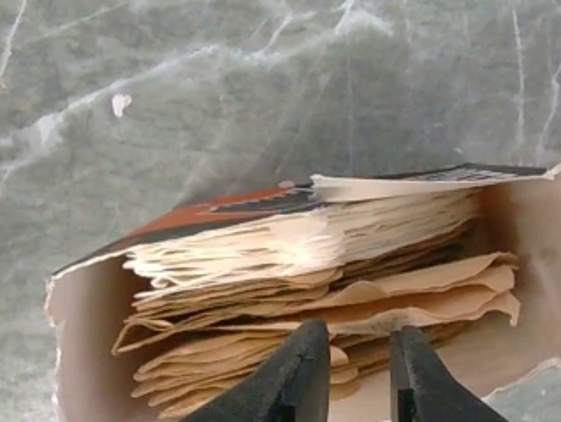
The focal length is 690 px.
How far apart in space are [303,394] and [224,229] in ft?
0.287

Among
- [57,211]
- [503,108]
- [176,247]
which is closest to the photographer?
[176,247]

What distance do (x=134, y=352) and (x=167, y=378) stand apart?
0.012 metres

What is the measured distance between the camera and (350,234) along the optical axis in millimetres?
198

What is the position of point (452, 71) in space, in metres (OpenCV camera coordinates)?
(0.073, -0.059, 0.290)

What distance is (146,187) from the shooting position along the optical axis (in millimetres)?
307

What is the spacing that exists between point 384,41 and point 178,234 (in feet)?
0.479

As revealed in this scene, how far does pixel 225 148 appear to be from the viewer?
30.3cm

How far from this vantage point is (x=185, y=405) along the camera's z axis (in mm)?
195

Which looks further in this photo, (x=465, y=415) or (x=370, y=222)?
(x=370, y=222)

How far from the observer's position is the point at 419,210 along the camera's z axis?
0.208m

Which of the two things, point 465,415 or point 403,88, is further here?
point 403,88

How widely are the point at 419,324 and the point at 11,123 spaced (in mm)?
203

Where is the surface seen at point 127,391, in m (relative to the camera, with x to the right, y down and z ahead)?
(-0.042, 0.051, 0.199)

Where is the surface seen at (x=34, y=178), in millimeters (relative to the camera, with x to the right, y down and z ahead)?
(-103, -13, 311)

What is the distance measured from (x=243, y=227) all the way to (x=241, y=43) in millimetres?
133

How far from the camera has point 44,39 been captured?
1.000 feet

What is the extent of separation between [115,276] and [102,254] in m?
0.020

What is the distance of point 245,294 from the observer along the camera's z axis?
0.639 ft

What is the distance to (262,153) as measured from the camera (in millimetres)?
301

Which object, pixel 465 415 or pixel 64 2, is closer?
pixel 465 415

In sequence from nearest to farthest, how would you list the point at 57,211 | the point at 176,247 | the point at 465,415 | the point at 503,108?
the point at 465,415
the point at 176,247
the point at 503,108
the point at 57,211

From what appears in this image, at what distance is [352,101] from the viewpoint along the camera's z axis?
295 mm
